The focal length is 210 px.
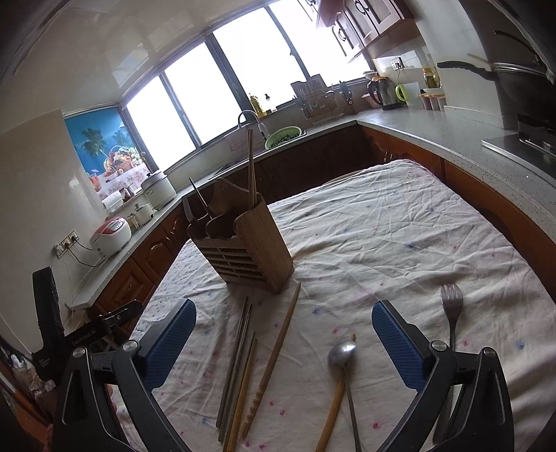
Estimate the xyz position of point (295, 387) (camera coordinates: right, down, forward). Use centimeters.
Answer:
(1.5, 16.3, 19.4)

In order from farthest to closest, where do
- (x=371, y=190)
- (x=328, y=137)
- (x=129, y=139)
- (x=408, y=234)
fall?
(x=129, y=139) > (x=328, y=137) > (x=371, y=190) > (x=408, y=234)

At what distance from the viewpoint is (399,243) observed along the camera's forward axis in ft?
0.963

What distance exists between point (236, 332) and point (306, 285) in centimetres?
12.8

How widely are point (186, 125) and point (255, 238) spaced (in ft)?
7.379

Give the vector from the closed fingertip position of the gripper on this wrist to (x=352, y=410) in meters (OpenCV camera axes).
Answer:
(0.066, 0.127, 0.017)

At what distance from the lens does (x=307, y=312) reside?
0.277m

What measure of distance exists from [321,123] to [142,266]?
164.5cm

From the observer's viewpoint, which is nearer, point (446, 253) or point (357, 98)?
point (446, 253)

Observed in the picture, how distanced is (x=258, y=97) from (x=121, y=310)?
198.3 cm

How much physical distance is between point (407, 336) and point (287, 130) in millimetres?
1742

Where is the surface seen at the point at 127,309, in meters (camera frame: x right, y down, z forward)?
(-0.168, 0.077, 0.178)

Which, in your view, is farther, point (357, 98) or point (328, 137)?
point (357, 98)

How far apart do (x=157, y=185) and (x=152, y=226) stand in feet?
1.829

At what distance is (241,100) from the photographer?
1.746 metres

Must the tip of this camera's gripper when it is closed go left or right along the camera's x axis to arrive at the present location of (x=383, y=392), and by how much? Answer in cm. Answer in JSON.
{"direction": "right", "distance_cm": 9.5}

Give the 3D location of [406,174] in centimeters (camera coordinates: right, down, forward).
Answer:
(30.2, -15.6, 44.2)

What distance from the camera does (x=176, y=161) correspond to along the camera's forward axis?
215.3cm

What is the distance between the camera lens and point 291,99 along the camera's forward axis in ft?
5.597

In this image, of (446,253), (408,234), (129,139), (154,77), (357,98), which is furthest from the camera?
(129,139)

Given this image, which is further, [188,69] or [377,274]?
[188,69]

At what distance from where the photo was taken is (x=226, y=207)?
0.359 metres

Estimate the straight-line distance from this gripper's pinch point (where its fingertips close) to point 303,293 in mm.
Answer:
187

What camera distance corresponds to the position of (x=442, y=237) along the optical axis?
257mm

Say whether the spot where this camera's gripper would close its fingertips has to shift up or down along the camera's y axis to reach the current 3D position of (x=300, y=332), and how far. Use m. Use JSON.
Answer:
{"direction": "down", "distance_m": 0.083}

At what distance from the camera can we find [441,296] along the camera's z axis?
0.194 meters

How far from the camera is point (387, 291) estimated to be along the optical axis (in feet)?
0.794
